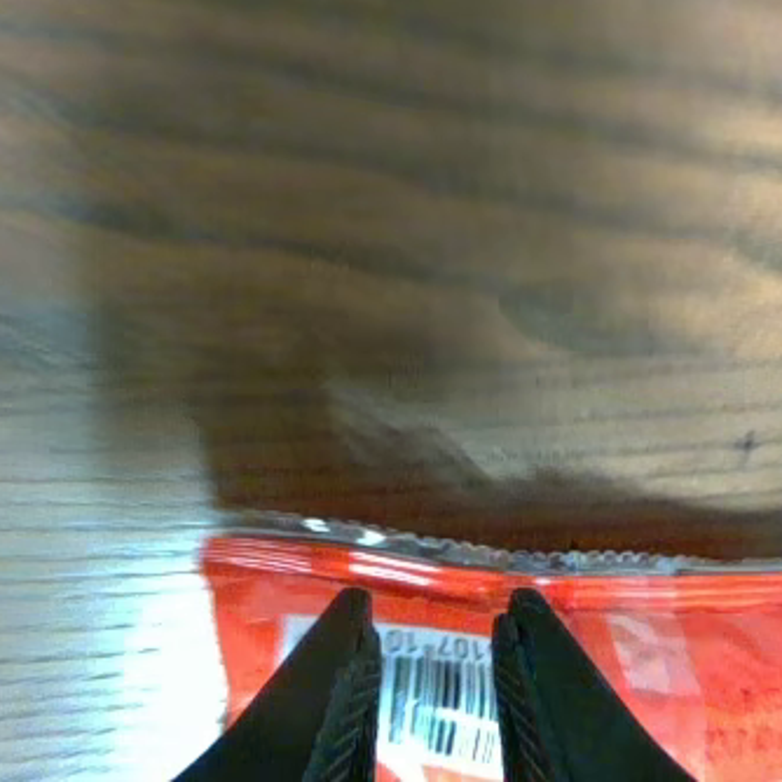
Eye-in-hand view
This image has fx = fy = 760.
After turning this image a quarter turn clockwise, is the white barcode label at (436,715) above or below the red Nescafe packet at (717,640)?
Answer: Above
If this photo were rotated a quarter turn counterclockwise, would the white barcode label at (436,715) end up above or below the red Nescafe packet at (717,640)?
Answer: Below
